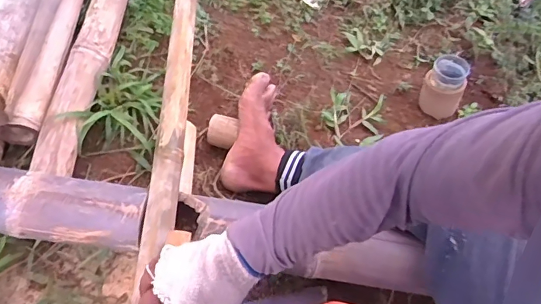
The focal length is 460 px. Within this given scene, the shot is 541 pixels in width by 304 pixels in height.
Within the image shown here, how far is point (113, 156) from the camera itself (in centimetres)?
90.2

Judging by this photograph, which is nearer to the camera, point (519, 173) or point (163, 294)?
point (519, 173)

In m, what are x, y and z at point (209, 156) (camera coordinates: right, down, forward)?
(-0.118, 0.010, 0.884)

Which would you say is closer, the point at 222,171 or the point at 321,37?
the point at 222,171

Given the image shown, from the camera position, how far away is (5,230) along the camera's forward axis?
0.66 metres

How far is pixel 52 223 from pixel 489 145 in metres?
0.57

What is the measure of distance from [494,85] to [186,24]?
0.65m

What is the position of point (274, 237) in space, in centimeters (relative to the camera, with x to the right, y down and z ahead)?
(0.5, 9.3, 50.0)

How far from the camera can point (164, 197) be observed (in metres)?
0.65

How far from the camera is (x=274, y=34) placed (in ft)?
3.52

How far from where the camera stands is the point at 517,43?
1.02 meters

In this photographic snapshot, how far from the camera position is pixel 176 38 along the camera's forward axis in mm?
803

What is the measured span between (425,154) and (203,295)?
28.2 cm

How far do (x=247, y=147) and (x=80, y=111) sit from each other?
321 mm

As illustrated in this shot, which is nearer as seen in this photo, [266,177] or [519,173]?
[519,173]

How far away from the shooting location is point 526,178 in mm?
307

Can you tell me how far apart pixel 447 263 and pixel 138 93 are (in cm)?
65.7

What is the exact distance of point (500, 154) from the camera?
0.33 metres

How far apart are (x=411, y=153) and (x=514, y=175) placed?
0.10m

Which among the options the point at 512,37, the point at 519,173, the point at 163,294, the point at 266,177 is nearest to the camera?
the point at 519,173

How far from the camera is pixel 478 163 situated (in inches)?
13.44

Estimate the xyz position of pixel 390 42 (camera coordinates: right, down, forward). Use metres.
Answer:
(0.281, -0.255, 1.071)

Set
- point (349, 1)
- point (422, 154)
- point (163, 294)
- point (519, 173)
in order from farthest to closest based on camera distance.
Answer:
point (349, 1) > point (163, 294) > point (422, 154) > point (519, 173)
